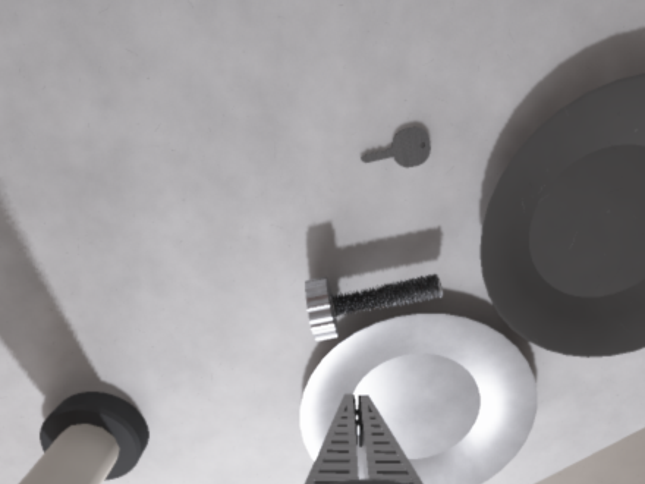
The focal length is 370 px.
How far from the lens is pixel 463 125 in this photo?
0.270 metres

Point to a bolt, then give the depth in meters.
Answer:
(361, 299), 0.279 meters

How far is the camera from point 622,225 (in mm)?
287

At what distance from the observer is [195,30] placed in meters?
0.254

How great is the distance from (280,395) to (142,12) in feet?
1.046

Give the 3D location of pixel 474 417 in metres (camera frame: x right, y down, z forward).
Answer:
(0.146, 0.168, 0.346)

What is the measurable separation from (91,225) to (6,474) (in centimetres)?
29.3

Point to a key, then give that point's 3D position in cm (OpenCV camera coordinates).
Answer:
(405,148), at (6.1, -6.8, 27.2)

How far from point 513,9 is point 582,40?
0.054 m

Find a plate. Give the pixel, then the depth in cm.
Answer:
(431, 396), 33.9 cm

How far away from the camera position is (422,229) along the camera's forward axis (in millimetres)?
294

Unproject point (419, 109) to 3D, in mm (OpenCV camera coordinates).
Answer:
(71, -95, 267)

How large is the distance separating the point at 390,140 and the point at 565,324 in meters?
0.214

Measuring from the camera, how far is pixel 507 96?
263mm

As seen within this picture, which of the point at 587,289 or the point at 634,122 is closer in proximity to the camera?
the point at 634,122

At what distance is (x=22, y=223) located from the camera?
0.296 metres

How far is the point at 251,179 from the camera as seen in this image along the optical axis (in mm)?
283

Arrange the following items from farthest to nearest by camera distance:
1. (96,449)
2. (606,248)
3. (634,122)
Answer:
(96,449), (606,248), (634,122)

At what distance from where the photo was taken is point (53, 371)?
33.8 cm
